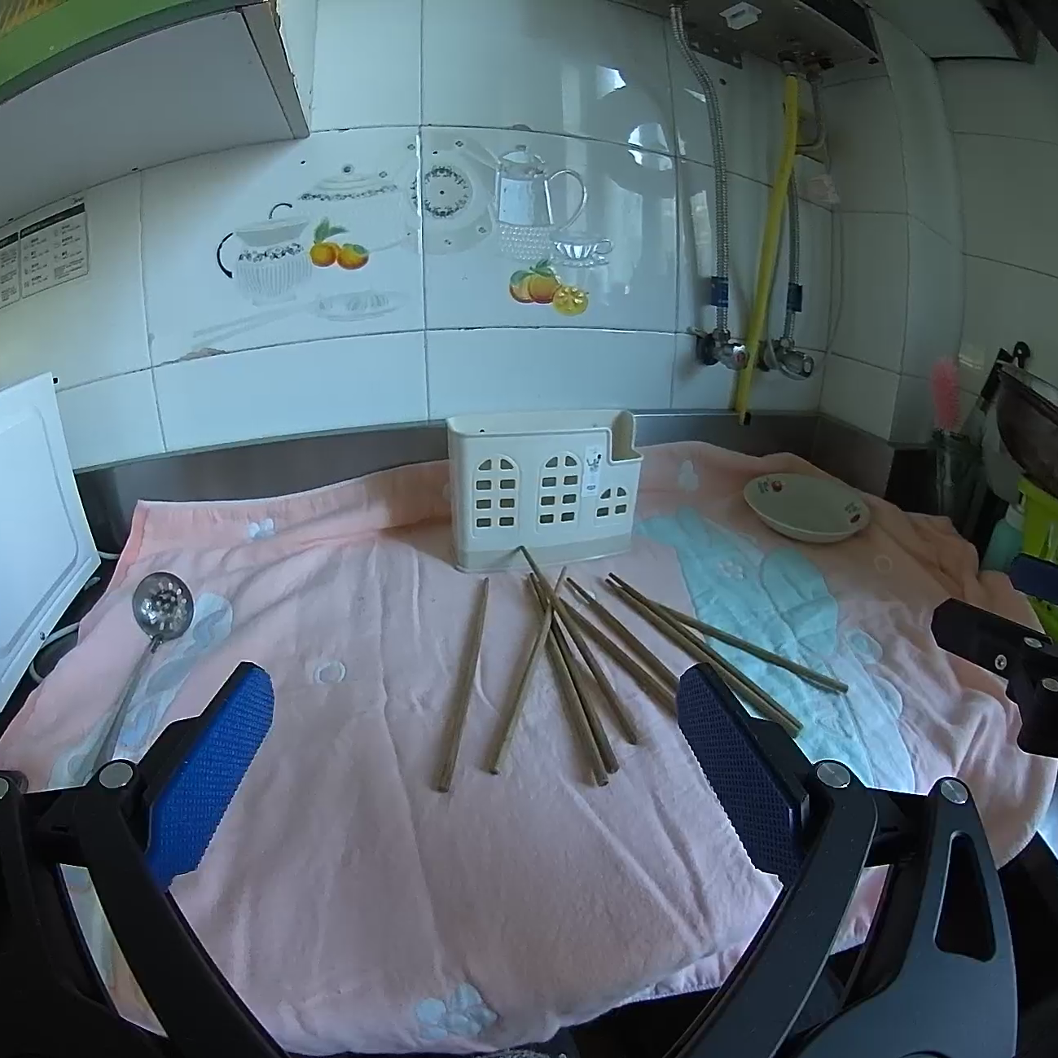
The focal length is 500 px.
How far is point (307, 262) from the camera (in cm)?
47.4
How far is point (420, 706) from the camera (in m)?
0.336
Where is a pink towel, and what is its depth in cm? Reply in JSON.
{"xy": [368, 910], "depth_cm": 19.8}
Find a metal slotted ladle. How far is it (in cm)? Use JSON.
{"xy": [160, 604], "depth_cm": 39.3}
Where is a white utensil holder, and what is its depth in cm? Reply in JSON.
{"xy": [549, 483], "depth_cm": 46.8}
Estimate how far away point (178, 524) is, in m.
0.520
